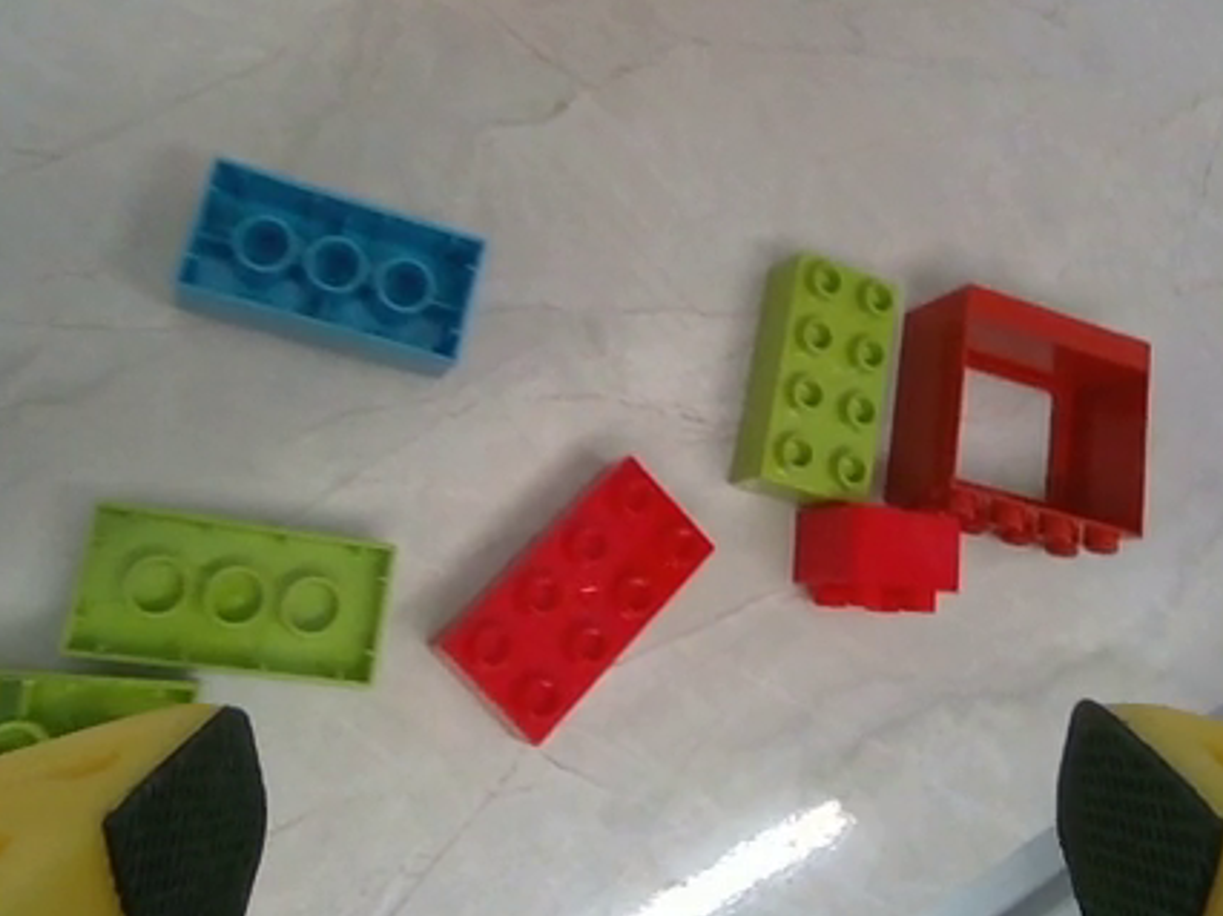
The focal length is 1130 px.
Question: Is the lime brick @ (819,374) narrow enough relative to a 7 centimeters gripper opening?
Answer: Yes

Question: Could you work out how the red brick @ (578,598) must move to reach the lime plate @ (231,590), in terms of the camera's left/right, up/down and forward/back? I need it in cm. Round it. Positive means right and up and forward.
Answer: (-7, 1, -2)

Question: Is the red brick @ (578,598) thinner than 7 centimeters in width?
Answer: Yes

Question: When the blue plate @ (331,262) is moved to the lime brick @ (819,374), does it go right or left in the photo?
Answer: right

